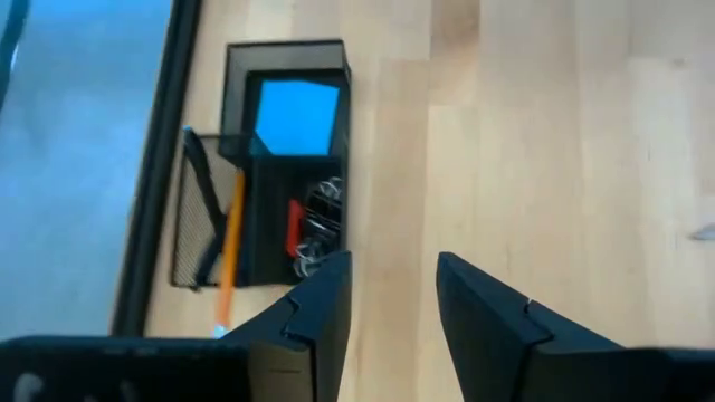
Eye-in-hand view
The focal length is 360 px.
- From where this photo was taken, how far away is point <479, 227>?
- 31.9 cm
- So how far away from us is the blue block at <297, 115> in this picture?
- 33.4 cm
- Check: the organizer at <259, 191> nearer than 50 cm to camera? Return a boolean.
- True
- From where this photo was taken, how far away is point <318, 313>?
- 6.6 cm
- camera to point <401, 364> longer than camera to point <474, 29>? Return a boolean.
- False
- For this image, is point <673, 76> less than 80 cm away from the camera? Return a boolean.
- True
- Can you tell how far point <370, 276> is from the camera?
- 31.7 cm
